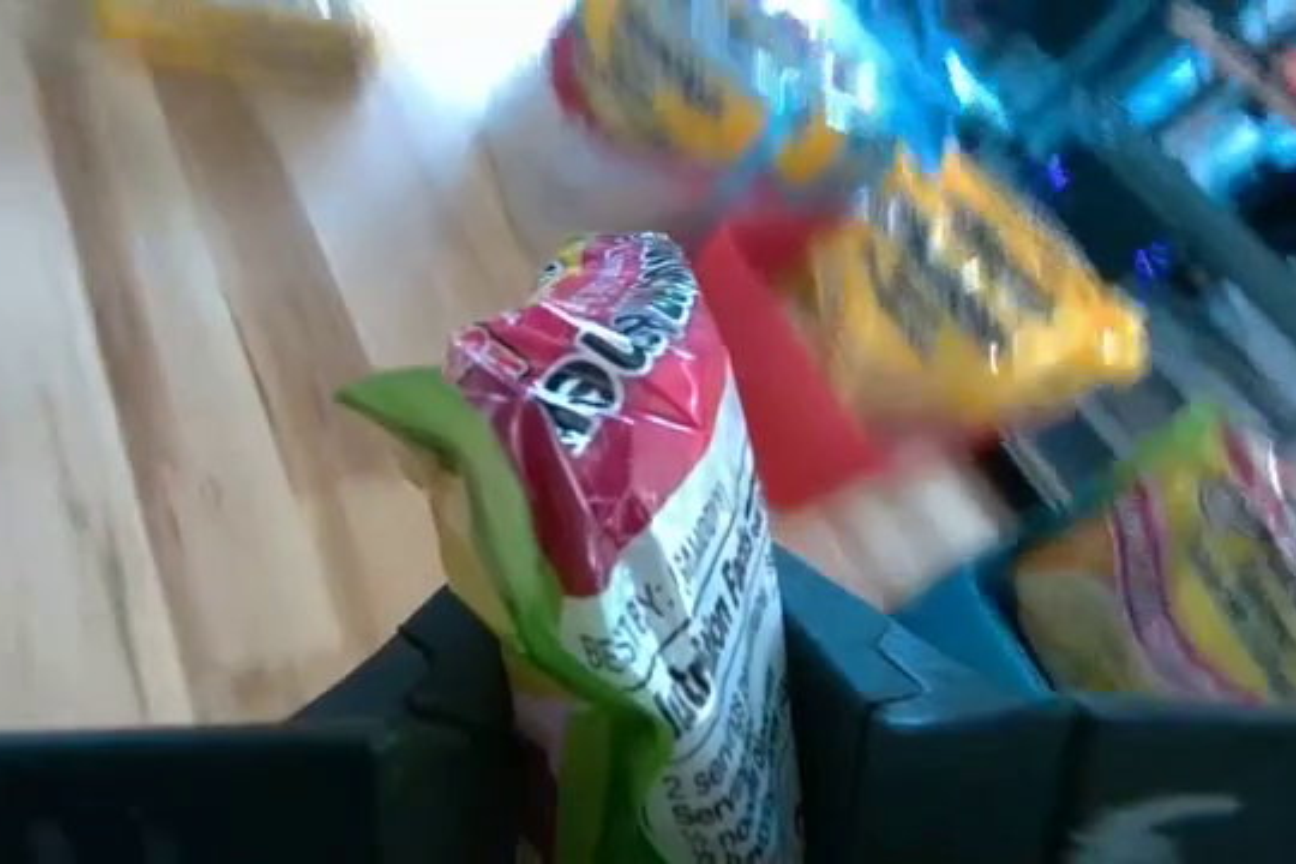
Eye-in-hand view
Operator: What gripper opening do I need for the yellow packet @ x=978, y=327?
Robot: From the image, the width of the yellow packet @ x=978, y=327 is estimated at 11.5 cm.
